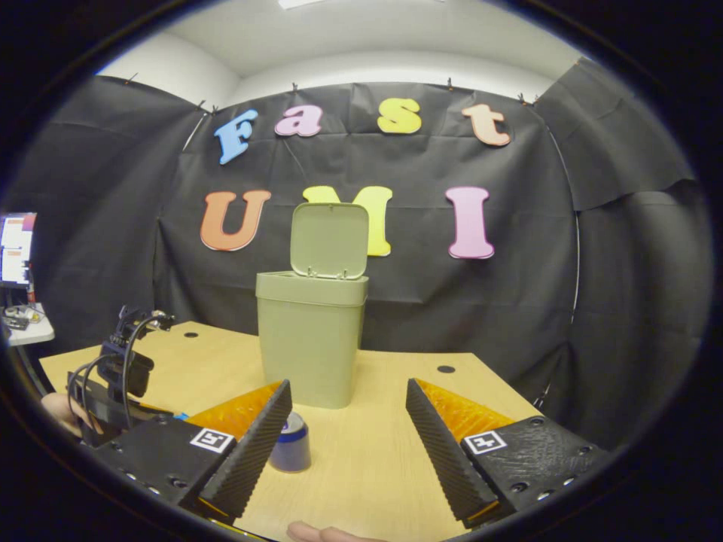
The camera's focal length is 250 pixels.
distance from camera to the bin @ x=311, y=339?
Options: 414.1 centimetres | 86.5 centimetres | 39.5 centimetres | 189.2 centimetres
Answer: 39.5 centimetres
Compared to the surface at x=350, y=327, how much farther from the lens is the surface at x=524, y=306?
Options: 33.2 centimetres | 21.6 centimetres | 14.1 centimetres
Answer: 33.2 centimetres
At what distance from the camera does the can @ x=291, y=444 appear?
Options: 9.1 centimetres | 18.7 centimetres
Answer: 18.7 centimetres
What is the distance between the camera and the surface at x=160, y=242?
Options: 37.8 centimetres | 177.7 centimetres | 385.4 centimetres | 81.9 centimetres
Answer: 81.9 centimetres
